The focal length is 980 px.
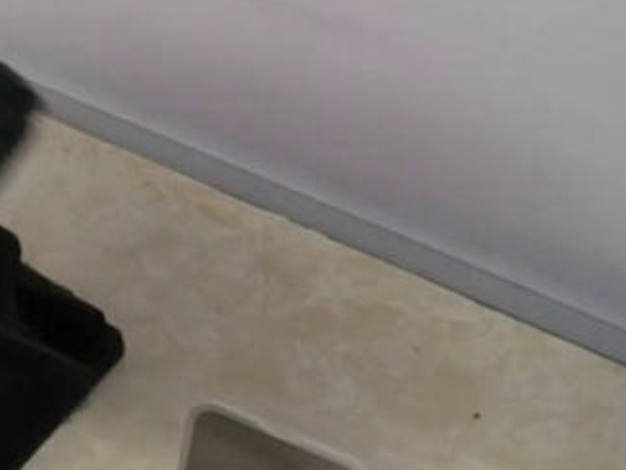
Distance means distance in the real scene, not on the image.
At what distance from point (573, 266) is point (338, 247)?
122 millimetres

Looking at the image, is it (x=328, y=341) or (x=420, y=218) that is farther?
(x=420, y=218)

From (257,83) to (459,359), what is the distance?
0.182 m

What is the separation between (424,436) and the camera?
1.448 ft

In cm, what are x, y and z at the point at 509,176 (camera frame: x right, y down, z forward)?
(9.7, -2.9, 48.2)

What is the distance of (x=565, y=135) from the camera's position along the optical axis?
0.448 metres

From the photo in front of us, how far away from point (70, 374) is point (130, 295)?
170 mm

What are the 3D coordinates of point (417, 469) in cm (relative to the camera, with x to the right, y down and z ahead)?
(4.6, 10.4, 43.0)

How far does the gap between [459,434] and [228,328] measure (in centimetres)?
12.2

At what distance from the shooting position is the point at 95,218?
1.703ft

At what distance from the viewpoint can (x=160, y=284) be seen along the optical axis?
492 mm

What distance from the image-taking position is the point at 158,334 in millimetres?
471

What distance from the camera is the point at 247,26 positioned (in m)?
0.500

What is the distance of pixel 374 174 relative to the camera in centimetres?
52.6

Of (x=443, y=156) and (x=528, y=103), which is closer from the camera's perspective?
(x=528, y=103)

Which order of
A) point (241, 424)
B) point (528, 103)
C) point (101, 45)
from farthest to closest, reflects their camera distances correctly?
point (101, 45) → point (528, 103) → point (241, 424)

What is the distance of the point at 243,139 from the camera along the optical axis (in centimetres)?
56.0

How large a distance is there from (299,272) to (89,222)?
0.382ft

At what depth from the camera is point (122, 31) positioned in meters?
0.550

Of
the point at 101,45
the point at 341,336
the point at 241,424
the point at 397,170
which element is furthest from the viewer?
the point at 101,45

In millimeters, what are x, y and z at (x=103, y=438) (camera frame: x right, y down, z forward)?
(-94, 92, 433)

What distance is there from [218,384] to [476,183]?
16.4 cm

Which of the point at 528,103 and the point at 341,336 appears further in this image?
the point at 341,336
